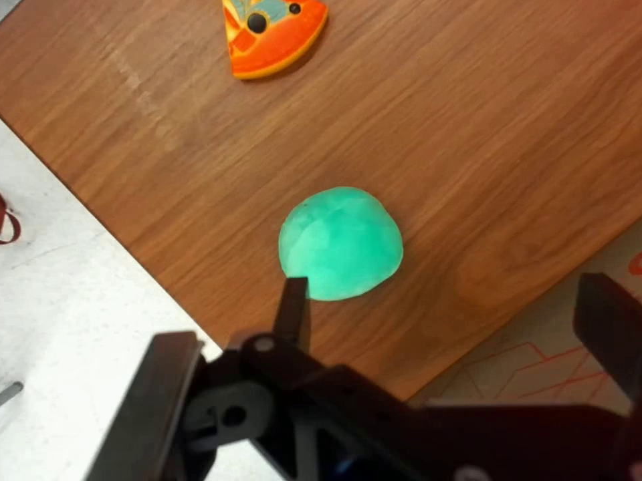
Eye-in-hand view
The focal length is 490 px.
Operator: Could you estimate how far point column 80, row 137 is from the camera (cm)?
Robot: ~31 centimeters
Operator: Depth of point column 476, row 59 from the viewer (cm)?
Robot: ~29 centimeters
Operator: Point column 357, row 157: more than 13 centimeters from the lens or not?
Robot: yes
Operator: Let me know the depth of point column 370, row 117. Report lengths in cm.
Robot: ~30 centimeters
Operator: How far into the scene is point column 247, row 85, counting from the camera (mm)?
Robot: ~297 millimeters
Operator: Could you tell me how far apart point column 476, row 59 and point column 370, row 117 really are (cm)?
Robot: ~7 centimeters
